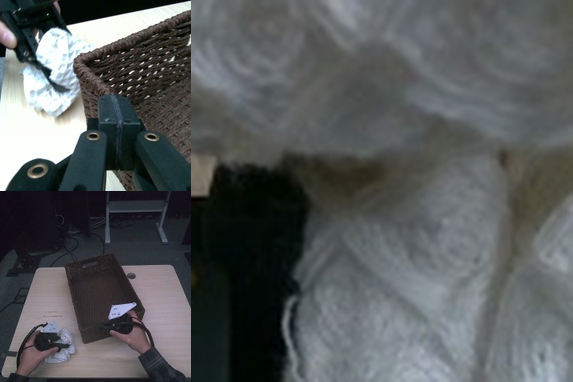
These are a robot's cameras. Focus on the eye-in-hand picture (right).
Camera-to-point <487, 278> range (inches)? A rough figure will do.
3 inches
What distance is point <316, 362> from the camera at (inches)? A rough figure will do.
3 inches
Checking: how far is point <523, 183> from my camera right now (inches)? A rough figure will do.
3 inches
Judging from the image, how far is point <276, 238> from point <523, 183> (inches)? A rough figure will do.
1 inch
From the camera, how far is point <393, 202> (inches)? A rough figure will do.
3 inches
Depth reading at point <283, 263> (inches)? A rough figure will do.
3 inches
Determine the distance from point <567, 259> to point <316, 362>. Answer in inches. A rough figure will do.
1 inch
